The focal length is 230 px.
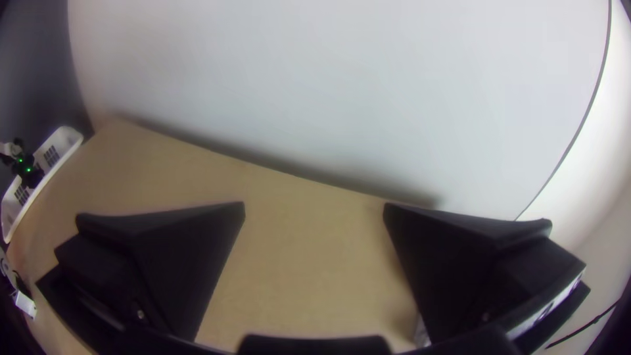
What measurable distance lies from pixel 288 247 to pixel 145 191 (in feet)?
1.117

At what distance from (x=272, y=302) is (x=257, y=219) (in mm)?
158

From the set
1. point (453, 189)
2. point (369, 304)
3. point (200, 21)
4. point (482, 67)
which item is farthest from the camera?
point (453, 189)

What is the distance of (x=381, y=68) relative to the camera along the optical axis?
0.423 m

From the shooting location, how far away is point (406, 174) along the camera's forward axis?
56.4 centimetres

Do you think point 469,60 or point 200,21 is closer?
point 469,60

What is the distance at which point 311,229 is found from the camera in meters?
0.394

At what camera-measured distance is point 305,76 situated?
0.474m

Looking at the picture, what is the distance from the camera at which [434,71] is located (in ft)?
1.290

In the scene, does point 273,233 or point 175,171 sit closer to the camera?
point 273,233

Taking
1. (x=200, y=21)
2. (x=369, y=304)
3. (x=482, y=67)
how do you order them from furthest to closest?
(x=200, y=21)
(x=482, y=67)
(x=369, y=304)

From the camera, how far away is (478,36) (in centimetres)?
31.8

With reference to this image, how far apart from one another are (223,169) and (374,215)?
34.3cm

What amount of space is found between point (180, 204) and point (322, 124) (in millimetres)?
368

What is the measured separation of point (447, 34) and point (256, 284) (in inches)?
21.90

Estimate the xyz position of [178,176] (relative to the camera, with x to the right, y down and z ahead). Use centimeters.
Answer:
(-31.2, 5.8, 44.2)

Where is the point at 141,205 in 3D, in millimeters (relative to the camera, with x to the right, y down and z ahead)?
(-368, 115, 361)

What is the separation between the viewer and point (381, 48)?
0.399 metres

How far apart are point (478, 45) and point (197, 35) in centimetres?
65.0

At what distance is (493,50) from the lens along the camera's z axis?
0.321 metres

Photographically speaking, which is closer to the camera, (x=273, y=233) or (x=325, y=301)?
(x=325, y=301)

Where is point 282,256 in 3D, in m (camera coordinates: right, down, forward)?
(-0.056, 0.175, 0.345)

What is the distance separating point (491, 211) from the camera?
0.560 meters
